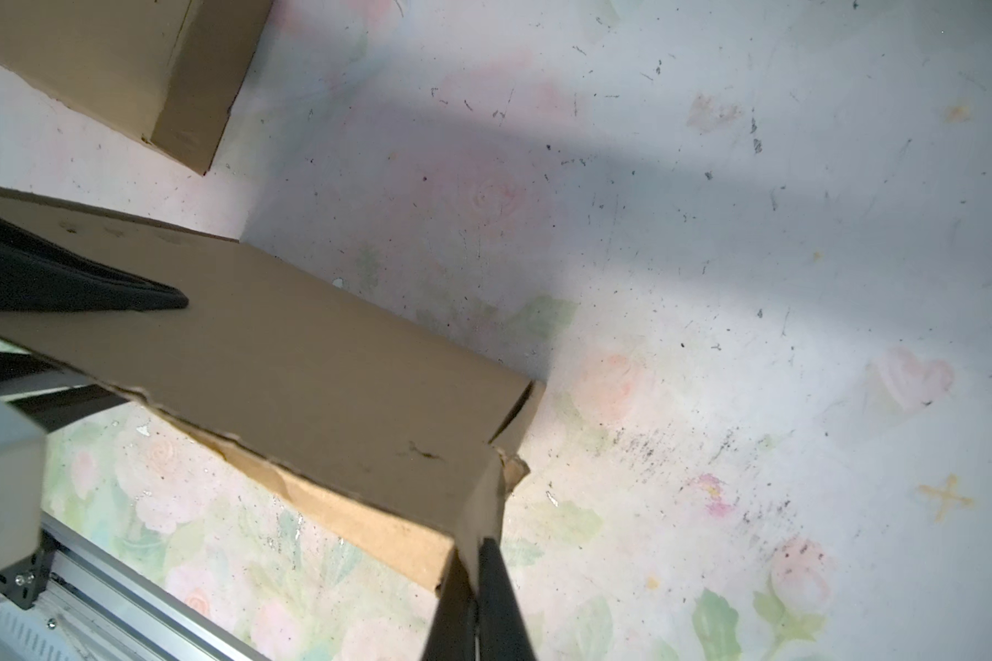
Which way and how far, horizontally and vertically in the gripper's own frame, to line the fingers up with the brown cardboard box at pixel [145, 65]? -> left 24.6 cm; up 13.9 cm
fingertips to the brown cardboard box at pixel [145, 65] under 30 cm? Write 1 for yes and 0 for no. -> 0
